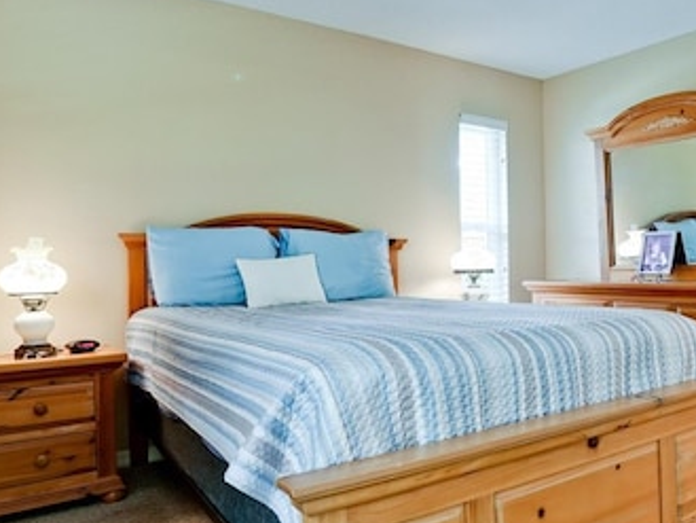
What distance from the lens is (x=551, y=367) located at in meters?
1.63

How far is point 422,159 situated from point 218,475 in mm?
2699

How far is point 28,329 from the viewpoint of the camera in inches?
107

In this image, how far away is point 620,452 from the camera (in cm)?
168

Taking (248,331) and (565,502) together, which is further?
(248,331)

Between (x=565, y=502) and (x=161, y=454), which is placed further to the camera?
(x=161, y=454)

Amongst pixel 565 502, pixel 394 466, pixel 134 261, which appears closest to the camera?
pixel 394 466

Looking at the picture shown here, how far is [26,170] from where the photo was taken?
3.08m

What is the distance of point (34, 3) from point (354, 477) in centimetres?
287

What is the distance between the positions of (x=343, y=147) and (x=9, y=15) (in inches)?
70.1

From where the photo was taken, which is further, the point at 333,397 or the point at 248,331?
the point at 248,331

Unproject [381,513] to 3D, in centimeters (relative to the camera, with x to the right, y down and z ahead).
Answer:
(8, 53, 131)

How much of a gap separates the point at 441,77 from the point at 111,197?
2306 millimetres

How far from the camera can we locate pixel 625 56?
411cm

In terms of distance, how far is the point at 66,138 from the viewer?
316 cm

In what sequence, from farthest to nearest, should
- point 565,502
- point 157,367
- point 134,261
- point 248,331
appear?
point 134,261 > point 157,367 > point 248,331 > point 565,502

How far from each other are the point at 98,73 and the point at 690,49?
342 centimetres

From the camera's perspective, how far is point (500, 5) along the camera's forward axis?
134 inches

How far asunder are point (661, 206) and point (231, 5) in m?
2.91

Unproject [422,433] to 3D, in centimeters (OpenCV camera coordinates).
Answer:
(18, 39, 141)

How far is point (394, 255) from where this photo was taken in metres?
4.02

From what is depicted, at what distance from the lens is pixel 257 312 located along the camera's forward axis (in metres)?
2.78

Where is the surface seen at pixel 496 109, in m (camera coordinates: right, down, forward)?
(1.13, -1.14, 4.55)
